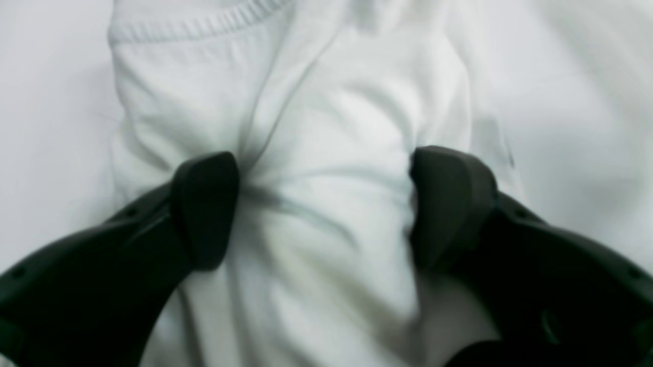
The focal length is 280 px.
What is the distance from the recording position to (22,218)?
0.125 m

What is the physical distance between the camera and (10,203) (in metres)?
0.125

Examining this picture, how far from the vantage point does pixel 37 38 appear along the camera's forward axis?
148 mm

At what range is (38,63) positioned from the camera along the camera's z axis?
0.479 ft

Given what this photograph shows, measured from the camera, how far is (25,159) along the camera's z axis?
5.22 inches

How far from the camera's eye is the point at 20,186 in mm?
129

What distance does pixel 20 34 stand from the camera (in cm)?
14.6

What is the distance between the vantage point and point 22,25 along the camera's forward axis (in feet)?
0.482
